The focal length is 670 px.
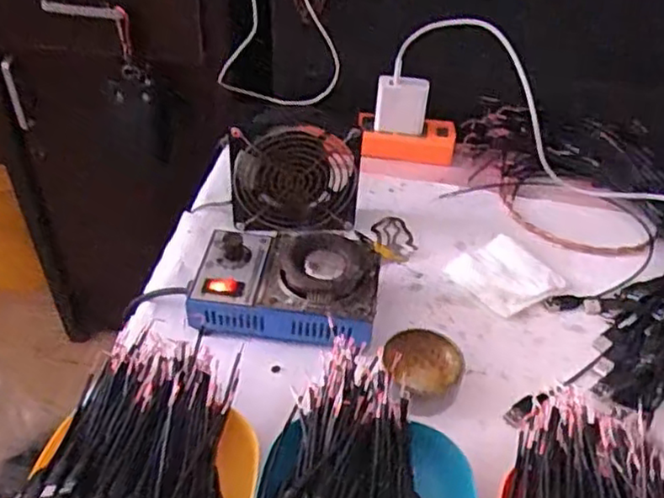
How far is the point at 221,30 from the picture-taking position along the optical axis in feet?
2.464

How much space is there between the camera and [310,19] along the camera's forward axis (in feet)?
2.325

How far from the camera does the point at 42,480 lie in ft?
1.316

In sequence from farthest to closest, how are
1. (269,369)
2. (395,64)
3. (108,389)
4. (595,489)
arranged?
(395,64), (269,369), (108,389), (595,489)

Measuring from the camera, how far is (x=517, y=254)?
2.071ft

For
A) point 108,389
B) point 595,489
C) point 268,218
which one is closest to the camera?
point 595,489

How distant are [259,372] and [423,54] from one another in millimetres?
394

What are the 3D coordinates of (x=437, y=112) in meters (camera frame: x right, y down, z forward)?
(0.119, -0.154, 0.752)

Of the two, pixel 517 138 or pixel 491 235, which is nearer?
pixel 491 235

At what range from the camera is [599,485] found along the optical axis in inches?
16.32

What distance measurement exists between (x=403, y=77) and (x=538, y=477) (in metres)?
0.449

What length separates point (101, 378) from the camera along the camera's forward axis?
0.460 meters

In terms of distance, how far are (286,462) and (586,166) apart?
0.482 m

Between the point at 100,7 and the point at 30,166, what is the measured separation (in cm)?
29.2

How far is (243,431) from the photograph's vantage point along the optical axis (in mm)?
449

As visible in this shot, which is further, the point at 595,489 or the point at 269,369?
the point at 269,369

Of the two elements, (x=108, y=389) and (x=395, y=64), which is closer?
(x=108, y=389)

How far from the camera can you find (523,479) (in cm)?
42.9

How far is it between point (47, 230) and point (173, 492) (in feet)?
2.501

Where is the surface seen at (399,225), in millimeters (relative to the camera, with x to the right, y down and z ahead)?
(68, -23, 668)

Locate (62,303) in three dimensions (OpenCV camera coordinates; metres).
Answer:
(-0.465, 0.094, 1.150)

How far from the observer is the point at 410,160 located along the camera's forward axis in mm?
742

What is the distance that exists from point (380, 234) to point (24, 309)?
820 mm
